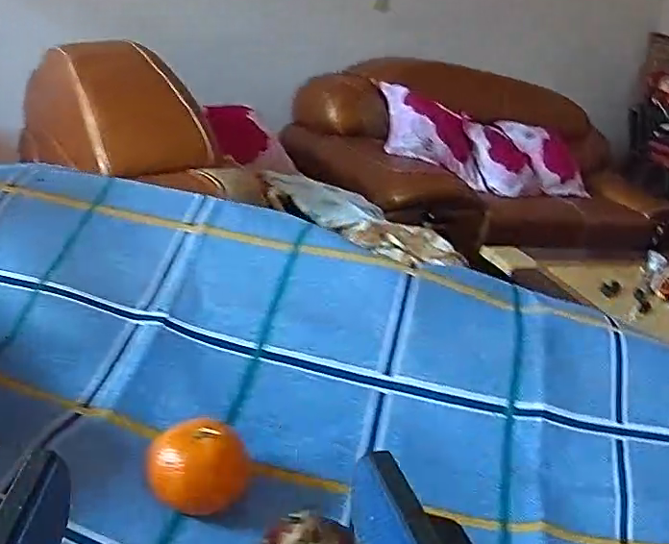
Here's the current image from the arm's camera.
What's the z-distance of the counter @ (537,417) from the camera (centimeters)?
approx. 33.0 cm
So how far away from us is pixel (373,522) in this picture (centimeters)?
approx. 9.9 cm
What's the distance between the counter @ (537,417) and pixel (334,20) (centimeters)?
approx. 265.8 cm
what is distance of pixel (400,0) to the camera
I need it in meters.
approx. 2.754 m
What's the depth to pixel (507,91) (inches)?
approx. 117.2 in
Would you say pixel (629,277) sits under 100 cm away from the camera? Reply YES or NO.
NO
